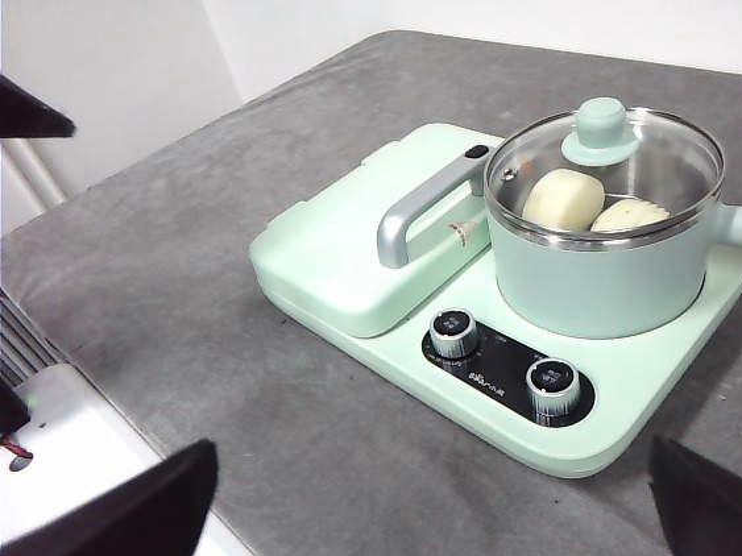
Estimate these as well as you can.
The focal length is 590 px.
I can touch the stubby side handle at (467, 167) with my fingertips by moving 3 centimetres right, 1 centimetre up and 38 centimetres forward.
